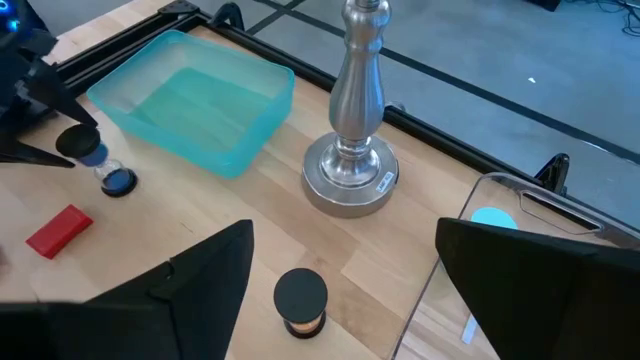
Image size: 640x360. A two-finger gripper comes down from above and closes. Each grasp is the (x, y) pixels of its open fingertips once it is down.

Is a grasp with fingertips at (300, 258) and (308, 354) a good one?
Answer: Yes

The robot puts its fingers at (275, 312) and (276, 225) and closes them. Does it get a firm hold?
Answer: No

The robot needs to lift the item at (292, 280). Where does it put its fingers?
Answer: [[266, 311], [337, 294]]

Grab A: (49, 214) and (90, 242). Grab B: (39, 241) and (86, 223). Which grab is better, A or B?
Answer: A

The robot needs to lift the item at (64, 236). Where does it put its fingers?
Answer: [[41, 221], [85, 245]]

